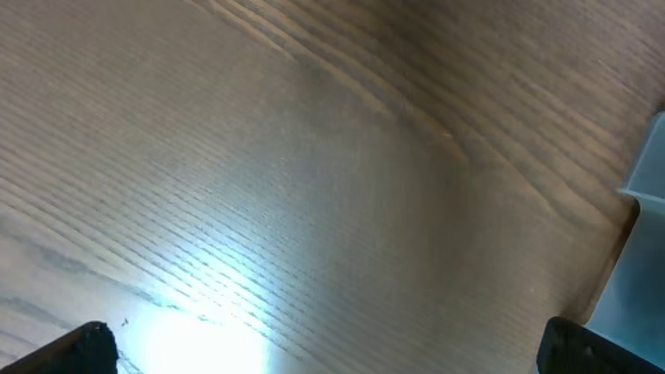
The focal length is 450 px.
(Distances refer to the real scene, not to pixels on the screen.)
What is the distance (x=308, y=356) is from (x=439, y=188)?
6.00 inches

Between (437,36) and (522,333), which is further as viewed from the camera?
(522,333)

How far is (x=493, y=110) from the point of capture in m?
0.31

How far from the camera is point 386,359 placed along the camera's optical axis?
1.063 ft

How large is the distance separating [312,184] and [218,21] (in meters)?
0.12

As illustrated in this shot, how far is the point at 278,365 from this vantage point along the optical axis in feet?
1.04

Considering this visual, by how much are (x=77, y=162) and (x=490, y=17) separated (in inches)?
11.71

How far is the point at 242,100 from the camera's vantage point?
29.8cm

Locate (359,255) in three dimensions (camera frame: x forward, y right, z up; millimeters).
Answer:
(315, 18, -48)

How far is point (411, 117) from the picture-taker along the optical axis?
1.012 ft

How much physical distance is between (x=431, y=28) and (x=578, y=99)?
0.12m

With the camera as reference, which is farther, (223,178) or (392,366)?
(392,366)

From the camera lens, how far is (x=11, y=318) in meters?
0.30

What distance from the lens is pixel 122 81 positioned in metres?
0.29

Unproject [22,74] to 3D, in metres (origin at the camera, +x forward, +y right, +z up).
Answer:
(0.283, -0.205, 0.074)

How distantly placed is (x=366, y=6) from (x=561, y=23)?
5.41 inches

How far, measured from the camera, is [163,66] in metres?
0.29

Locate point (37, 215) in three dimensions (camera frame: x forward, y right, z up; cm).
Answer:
(29.3, -20.0, -2.0)

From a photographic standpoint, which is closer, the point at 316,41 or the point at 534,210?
the point at 316,41

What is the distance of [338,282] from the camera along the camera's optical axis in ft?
1.03

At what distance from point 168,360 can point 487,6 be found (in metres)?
0.33
